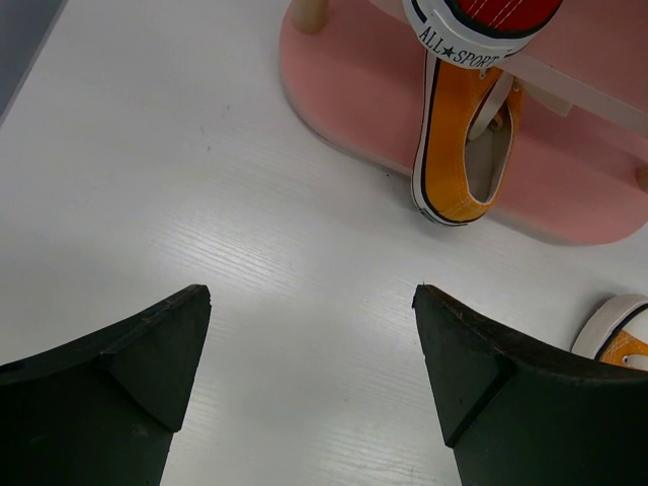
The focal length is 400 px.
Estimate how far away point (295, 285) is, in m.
0.346
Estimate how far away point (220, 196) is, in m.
0.345
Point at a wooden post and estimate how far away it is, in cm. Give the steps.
Location: (311, 17)
Opposite edges: (292, 17), (326, 17)
Apparent size = 326 − 292 = 34 px
Real size ≈ 2.9 cm
Depth = focal length × real size ÷ apparent size = 400 × 2.9 ÷ 34 = 34.1 cm
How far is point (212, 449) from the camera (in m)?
0.319
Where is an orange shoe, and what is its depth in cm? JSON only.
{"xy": [613, 338], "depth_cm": 35.0}
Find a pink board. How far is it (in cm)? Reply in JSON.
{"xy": [354, 75], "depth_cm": 34.7}
